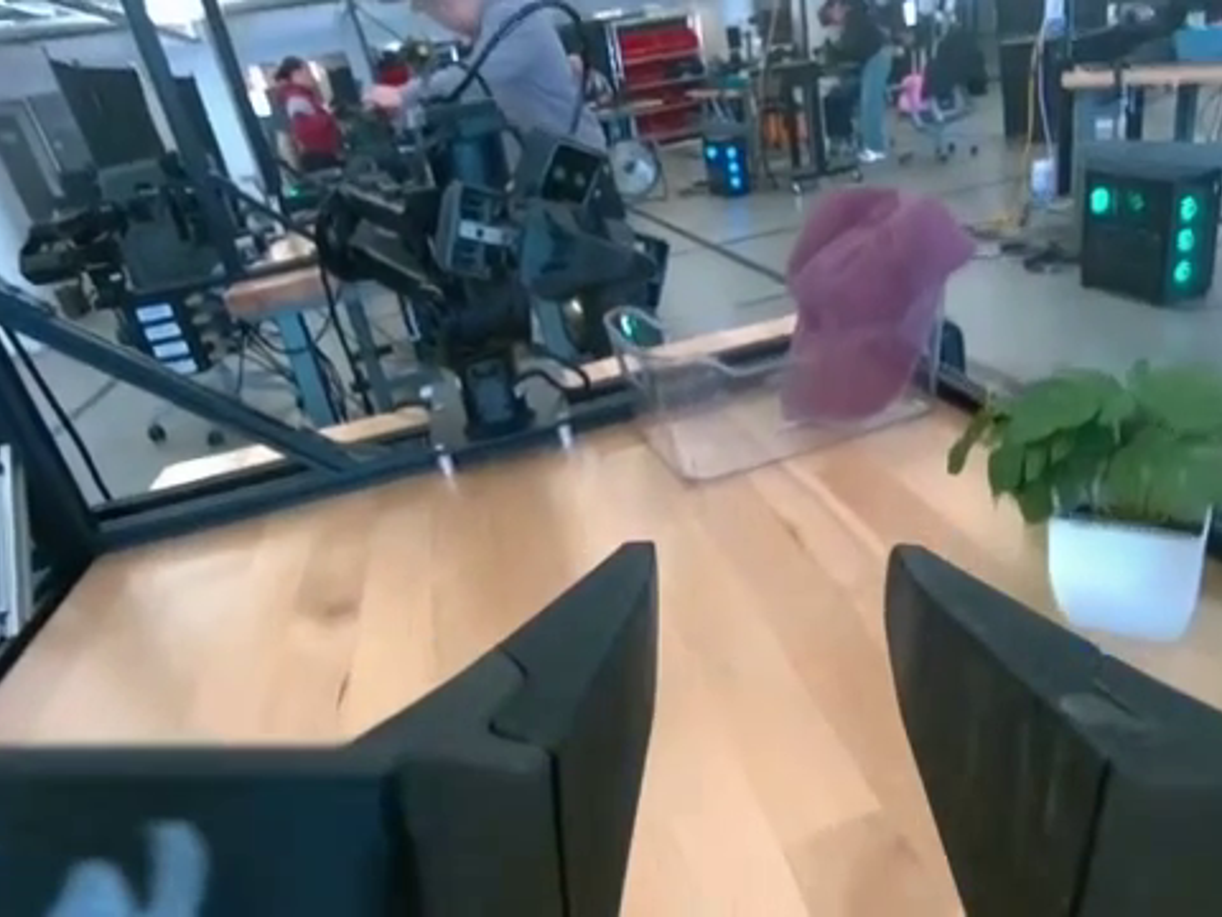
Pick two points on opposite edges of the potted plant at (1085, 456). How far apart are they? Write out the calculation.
Physical span ~ 10.8 cm
Endpoints: (994, 401), (1208, 530)
Span in pixels = sqrt((1208 - 994)**2 + (530 - 401)**2) = 250 px
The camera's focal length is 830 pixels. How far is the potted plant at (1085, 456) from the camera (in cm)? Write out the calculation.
Depth = focal length * physical span / span in pixels = 830 * 10.8 / 250 = 35.9 cm
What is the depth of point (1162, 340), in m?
2.85
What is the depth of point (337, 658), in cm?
50.9
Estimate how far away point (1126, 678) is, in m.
0.07
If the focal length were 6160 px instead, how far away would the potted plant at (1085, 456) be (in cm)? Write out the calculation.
Depth = focal length * physical span / span in pixels = 6160 * 10.8 / 250 = 266.1 cm
